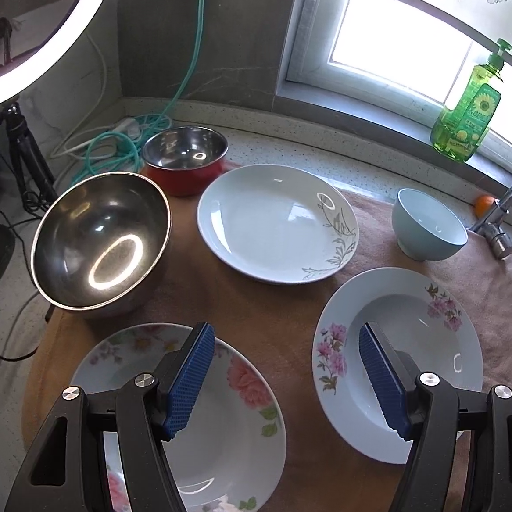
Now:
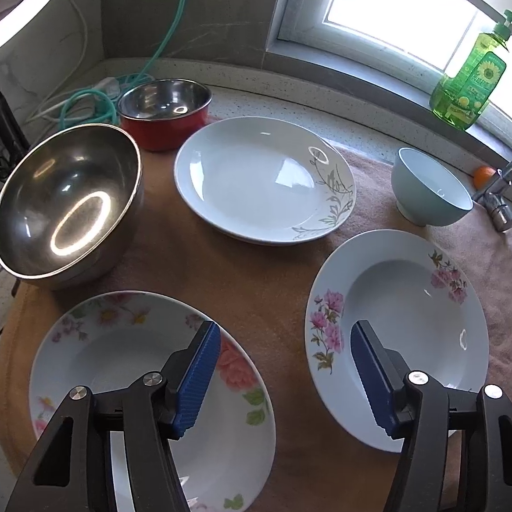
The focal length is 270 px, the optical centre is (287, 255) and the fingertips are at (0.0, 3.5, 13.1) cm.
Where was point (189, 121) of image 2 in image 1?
[209, 169]
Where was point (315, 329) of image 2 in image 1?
[321, 357]
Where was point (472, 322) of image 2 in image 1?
[467, 348]
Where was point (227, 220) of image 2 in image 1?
[244, 262]
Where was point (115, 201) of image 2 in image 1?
[146, 243]
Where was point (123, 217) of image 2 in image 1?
[157, 262]
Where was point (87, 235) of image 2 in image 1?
[123, 274]
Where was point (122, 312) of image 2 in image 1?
[154, 340]
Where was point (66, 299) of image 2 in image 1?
[101, 328]
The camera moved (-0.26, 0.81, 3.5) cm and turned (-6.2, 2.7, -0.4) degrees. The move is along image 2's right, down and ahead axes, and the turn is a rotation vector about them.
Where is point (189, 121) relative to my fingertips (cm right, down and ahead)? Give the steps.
Same point in image 1: (209, 169)
Lens distortion: too large to triangulate
Depth ≈ 23.9 cm
Right of the camera ≈ -10.0 cm
Down from the camera ≈ -13.7 cm
From the fingertips = (right, down, depth) - fingertips = (-10.0, -13.7, 23.9) - (0.0, 3.5, 13.1) = (-10.0, -17.2, 10.8) cm
Would closing now pinch that exact spot? no
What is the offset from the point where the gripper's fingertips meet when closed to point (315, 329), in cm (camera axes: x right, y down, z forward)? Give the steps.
Same point in image 1: (321, 357)
Lens distortion: small
Corrected for the turn = (321, 357) rotated by (6.2, -2.7, 0.4) degrees = (307, 325)
Parallax in x = 307 - 315 = -8 px, too small to triangulate
Depth ≈ 18.8 cm
Right of the camera ≈ 2.0 cm
Down from the camera ≈ 5.3 cm
From the fingertips = (right, down, depth) - fingertips = (2.0, 5.3, 18.8) - (0.0, 3.5, 13.1) = (2.0, 1.8, 5.7) cm
Would closing now pinch that exact spot? no
